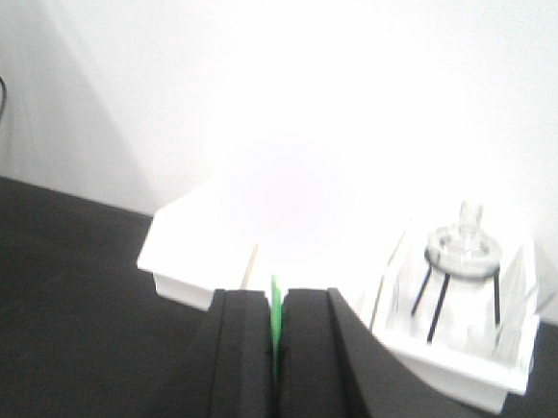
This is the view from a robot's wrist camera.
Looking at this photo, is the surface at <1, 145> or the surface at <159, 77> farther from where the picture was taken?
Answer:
the surface at <1, 145>
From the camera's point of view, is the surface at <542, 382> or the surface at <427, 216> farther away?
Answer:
the surface at <427, 216>
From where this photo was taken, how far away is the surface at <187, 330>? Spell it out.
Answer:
sixty-one centimetres
